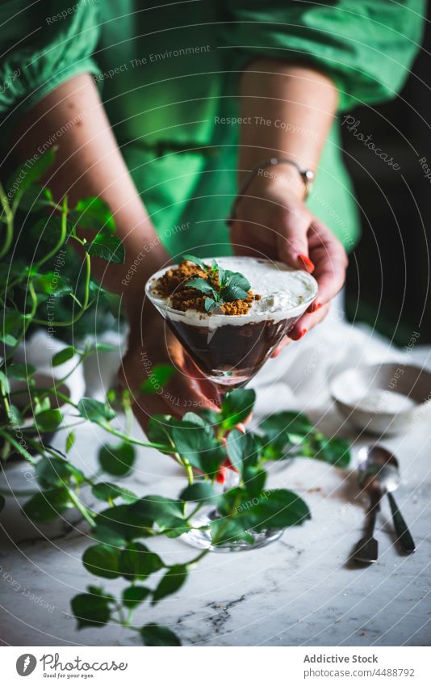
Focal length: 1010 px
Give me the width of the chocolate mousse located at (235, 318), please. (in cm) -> about 9.0 cm
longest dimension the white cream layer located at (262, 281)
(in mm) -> about 100 mm
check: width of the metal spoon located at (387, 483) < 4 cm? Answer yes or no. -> yes
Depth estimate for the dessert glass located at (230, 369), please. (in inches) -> about 25.5 in
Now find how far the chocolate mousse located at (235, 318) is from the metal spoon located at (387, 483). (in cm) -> about 17.2 cm
